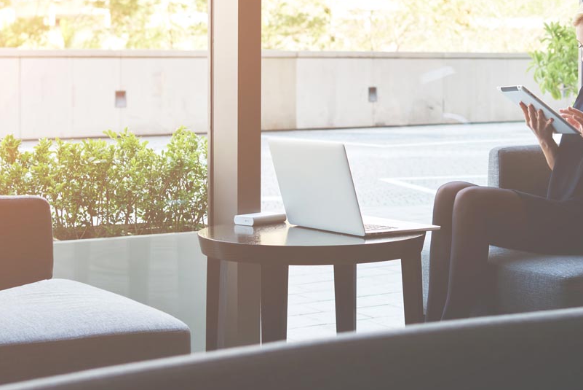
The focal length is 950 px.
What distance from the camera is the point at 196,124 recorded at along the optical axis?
11.4 feet

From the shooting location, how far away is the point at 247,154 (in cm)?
330

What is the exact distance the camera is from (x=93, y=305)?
2.35m

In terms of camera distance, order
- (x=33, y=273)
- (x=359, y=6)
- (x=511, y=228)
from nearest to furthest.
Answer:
(x=33, y=273) < (x=511, y=228) < (x=359, y=6)

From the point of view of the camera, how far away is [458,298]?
296cm

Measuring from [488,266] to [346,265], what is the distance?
0.47 m

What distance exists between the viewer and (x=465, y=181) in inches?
125

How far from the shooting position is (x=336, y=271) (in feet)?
9.42

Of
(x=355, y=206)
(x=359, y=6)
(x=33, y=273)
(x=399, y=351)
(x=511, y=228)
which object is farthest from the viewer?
(x=359, y=6)

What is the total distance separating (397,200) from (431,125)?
36cm

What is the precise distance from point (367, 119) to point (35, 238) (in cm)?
204

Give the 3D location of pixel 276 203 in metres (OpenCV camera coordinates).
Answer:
(-0.05, 0.03, 3.56)

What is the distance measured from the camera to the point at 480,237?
2.96m

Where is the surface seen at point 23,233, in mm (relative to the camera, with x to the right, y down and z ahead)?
(-578, 83, 2082)

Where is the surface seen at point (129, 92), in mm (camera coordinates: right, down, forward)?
(-576, -363, 3386)

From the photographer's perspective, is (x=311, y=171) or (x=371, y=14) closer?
(x=311, y=171)

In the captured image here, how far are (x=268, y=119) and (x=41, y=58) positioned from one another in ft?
2.79

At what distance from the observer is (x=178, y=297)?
3385 millimetres

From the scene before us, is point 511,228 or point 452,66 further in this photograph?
point 452,66

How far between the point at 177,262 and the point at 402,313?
1030mm

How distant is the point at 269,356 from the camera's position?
1.41 feet

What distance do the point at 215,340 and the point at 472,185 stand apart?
3.19 ft

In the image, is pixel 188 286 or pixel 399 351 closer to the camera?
pixel 399 351
